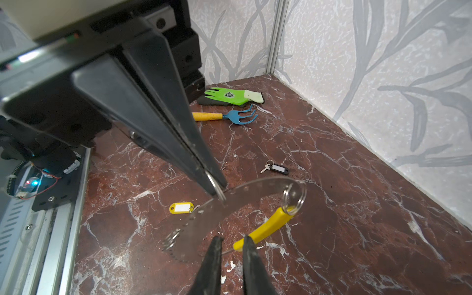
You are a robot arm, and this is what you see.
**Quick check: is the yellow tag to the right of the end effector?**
No.

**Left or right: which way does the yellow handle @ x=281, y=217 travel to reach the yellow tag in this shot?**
Left.

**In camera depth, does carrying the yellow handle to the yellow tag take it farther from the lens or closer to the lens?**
Farther.

